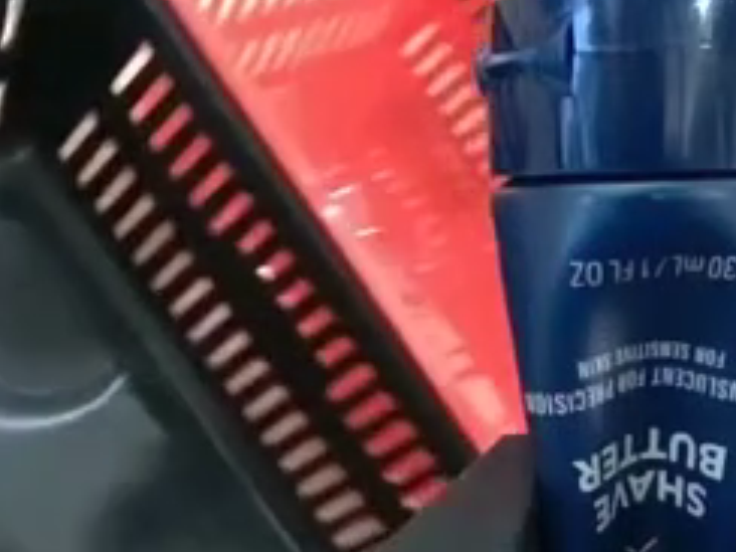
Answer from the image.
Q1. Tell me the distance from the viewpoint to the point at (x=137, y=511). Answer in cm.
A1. The point at (x=137, y=511) sits about 20.8 centimeters away.

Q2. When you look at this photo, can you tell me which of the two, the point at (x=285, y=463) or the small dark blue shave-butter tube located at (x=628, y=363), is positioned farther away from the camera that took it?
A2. The point at (x=285, y=463) sits farther back.

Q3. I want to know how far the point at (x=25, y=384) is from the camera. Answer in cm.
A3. I'd estimate 20.9 centimeters.

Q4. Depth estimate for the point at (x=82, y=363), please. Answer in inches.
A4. Maybe 8.5 inches.

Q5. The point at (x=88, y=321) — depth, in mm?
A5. It's 222 millimeters away.

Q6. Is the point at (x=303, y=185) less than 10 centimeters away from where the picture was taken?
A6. No.

